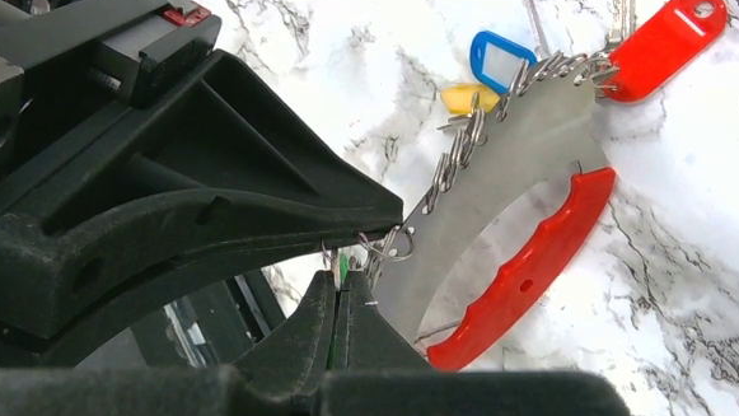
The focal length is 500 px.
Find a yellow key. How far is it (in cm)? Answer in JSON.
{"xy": [457, 97], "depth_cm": 23.5}
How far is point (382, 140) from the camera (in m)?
0.265
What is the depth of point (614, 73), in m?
0.189
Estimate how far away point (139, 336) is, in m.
0.403
